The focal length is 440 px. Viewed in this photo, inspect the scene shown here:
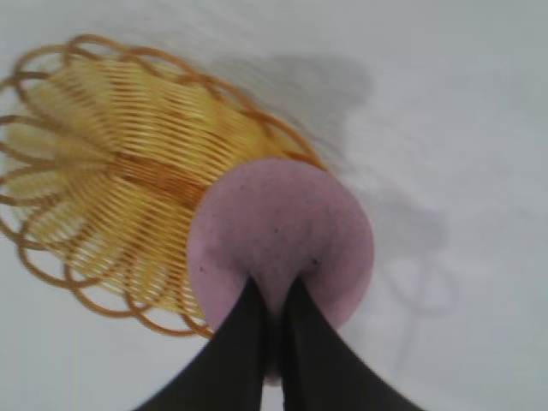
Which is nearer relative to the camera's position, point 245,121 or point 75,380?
point 245,121

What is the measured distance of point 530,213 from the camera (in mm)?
234

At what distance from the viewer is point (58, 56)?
0.667 feet

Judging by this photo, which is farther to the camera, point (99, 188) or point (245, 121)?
point (99, 188)

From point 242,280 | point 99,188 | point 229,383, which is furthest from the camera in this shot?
point 99,188

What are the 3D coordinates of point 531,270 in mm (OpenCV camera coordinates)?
(137, 40, 239)

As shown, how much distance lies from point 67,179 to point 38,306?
0.270 feet

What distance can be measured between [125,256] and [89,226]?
2.4 centimetres

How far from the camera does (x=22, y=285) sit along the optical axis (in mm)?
249

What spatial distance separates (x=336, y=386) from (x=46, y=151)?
197mm

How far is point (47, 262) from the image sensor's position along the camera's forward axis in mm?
239

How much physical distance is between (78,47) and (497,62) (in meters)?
0.200

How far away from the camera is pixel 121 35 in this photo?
22.4 cm

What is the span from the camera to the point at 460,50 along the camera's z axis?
222 mm

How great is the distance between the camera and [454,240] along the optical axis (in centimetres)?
23.8

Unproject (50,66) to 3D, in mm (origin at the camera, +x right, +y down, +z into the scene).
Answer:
(-102, -59, 201)

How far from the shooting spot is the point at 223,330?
9.1cm

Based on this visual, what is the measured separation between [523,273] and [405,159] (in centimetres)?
9.0

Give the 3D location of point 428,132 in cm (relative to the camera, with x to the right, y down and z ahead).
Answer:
(7.9, -3.3, 22.9)

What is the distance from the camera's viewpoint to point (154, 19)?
0.733ft

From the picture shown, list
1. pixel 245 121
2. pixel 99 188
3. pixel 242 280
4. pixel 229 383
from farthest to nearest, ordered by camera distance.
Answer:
pixel 99 188 > pixel 245 121 > pixel 242 280 > pixel 229 383

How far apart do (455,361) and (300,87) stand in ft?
0.574

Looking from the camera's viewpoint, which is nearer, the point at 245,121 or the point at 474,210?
the point at 245,121
